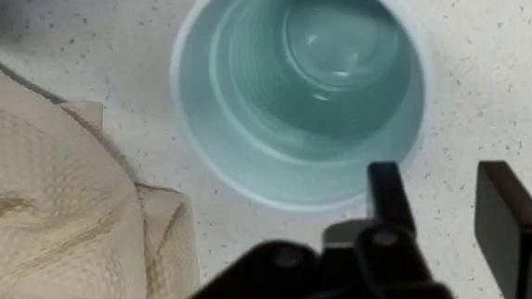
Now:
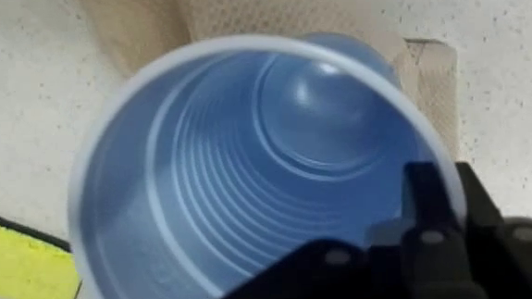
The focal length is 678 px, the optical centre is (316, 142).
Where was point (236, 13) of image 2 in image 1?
out of view
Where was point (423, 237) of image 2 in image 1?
on the gripper
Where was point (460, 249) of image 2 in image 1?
on the gripper
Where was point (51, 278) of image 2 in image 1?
out of view
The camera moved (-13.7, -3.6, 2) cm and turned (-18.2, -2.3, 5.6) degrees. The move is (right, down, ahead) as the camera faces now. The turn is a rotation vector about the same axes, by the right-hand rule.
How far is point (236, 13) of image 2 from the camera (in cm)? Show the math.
Match in image 1: out of view, so can't triangulate
Depth: about 32.4 cm
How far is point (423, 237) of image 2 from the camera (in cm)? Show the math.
Match in image 1: it moves with the camera, so can't triangulate
Depth: about 12.8 cm
